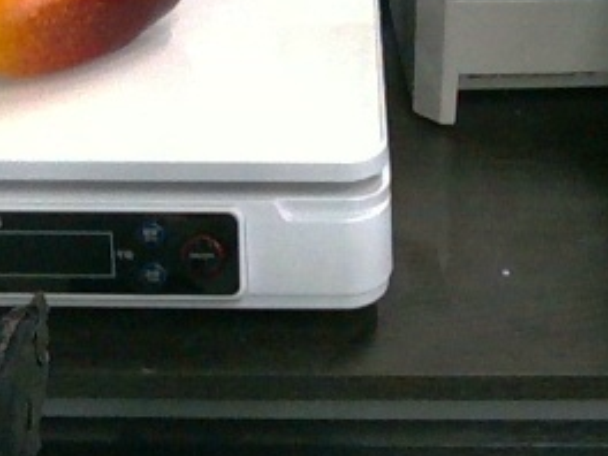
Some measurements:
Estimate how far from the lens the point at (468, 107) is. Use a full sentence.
The range from the camera to the point at (468, 107) is 57.3 cm.
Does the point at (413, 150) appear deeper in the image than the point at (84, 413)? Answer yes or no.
Yes
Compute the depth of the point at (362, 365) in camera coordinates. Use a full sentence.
From the lens, the point at (362, 365) is about 40.0 cm away.
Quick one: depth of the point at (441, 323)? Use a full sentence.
The point at (441, 323) sits 41.9 cm from the camera.
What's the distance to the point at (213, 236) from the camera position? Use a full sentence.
The range from the camera to the point at (213, 236) is 37.8 cm.
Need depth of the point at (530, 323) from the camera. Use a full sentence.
The camera is separated from the point at (530, 323) by 41.8 cm.
